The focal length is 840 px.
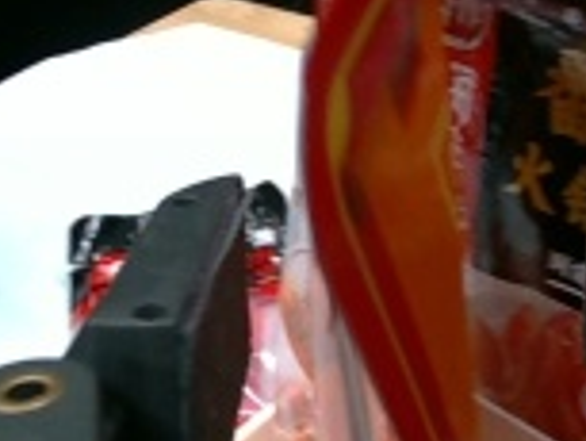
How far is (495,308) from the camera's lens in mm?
250

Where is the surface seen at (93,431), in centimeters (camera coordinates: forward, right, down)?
(6.3, -1.5, 1.5)

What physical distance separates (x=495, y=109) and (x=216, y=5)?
576 millimetres

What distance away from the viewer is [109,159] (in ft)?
1.779

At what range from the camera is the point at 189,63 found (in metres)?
0.638

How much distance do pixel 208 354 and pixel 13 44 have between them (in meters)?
1.427

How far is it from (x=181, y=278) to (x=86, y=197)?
0.446 meters

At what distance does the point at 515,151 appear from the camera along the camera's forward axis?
0.222 metres

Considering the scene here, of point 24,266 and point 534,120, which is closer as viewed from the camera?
point 534,120

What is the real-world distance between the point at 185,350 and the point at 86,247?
1.222 feet

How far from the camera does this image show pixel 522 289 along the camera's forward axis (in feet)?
0.772

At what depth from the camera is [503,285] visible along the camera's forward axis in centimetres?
24.3

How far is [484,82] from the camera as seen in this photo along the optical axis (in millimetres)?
228

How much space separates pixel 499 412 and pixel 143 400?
195mm

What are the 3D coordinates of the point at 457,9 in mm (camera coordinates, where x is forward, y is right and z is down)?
(232, 47, -60)

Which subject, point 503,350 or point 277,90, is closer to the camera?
point 503,350

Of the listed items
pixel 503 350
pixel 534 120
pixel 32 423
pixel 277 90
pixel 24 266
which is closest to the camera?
pixel 32 423

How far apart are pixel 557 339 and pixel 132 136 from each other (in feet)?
1.279

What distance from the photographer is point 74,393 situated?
0.221ft

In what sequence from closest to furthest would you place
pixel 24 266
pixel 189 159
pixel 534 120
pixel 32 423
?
pixel 32 423, pixel 534 120, pixel 24 266, pixel 189 159

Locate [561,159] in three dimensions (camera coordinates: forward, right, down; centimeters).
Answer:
(21.0, 6.9, -1.6)

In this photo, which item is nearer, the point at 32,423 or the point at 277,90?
the point at 32,423

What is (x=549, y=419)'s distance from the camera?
241 millimetres
